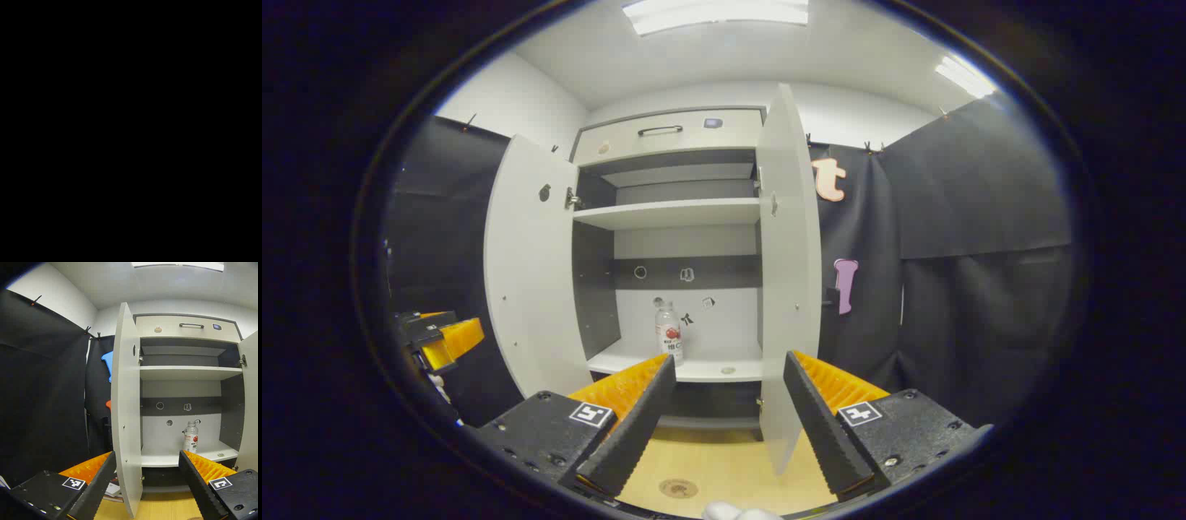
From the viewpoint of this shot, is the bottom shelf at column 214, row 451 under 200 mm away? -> No
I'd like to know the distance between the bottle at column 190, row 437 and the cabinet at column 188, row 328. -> 554 mm
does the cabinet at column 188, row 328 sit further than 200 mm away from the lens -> Yes
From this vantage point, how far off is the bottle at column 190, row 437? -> 474 mm
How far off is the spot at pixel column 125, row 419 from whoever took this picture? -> 271 mm
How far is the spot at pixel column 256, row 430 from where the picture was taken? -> 283 mm
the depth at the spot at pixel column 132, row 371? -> 364 mm
